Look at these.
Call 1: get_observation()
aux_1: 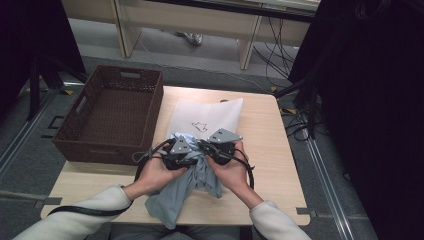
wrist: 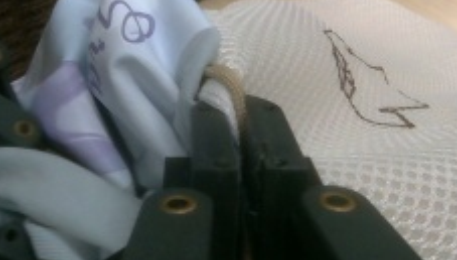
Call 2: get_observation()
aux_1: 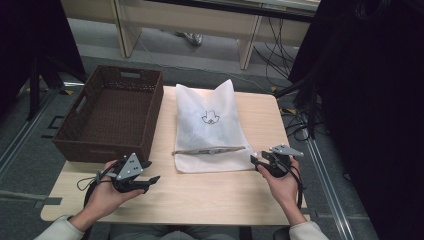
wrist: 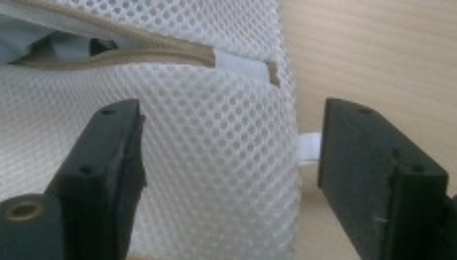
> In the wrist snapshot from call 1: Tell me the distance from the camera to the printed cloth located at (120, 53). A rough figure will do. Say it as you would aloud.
Ten centimetres
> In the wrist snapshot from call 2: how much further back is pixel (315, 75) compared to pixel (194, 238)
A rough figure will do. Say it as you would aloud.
Seven centimetres
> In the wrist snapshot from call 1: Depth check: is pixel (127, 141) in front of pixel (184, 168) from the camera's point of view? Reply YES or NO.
NO
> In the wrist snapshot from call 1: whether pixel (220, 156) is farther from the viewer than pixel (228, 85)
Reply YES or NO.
NO
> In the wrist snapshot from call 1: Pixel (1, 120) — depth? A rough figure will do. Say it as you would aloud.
Ten centimetres
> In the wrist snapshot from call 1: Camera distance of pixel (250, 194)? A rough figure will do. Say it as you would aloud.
Eight centimetres
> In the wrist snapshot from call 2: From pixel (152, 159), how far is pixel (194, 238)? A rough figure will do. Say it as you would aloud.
Three centimetres
